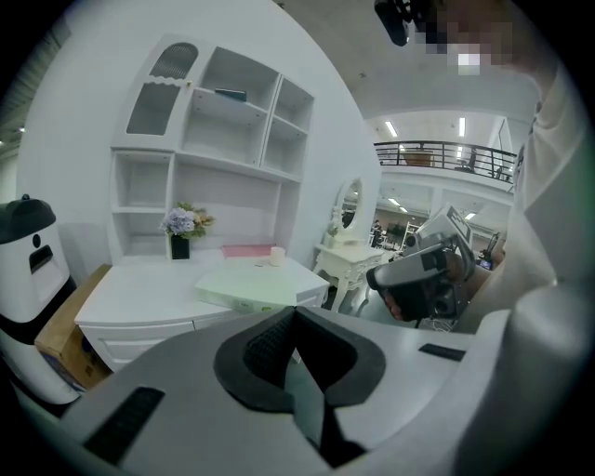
Please report the distance between the lens and the pale green box at (252, 285). Report lengths in metres. 0.45 meters
So how far is the pale green box at (252, 285) from pixel (405, 219) (metres)? 5.08 meters
In this picture, how far from the camera is pixel (296, 361) (metres)? 0.89 meters
